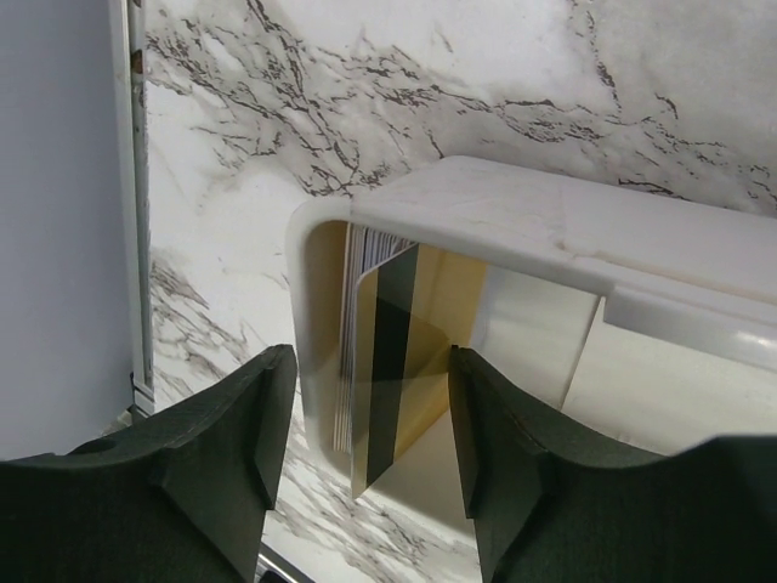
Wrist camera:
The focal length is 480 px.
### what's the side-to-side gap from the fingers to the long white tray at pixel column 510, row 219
right 1.2 inches

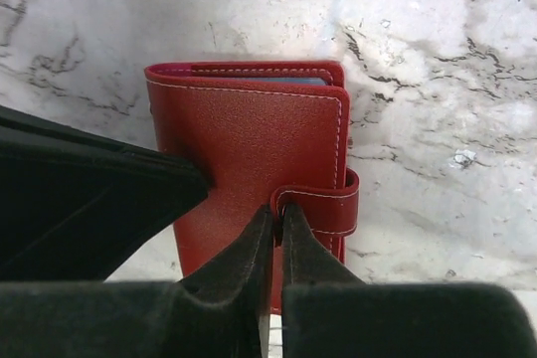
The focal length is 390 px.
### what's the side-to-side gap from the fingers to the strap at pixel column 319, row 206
right 0.6 inches

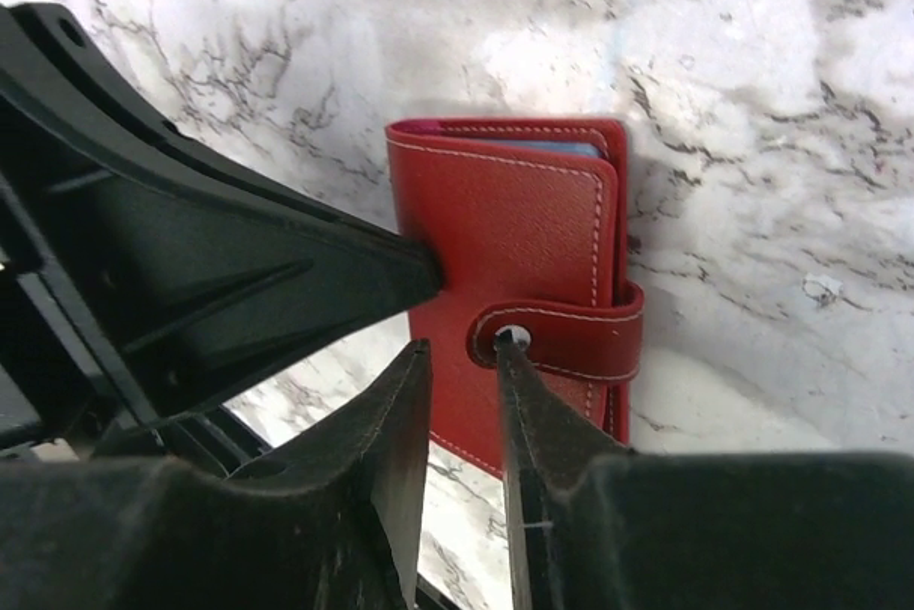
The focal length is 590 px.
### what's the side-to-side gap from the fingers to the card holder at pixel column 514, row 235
right 0.5 inches

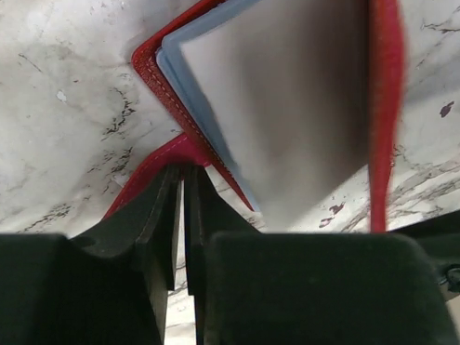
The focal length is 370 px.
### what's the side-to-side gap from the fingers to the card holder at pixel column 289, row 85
right 1.6 inches

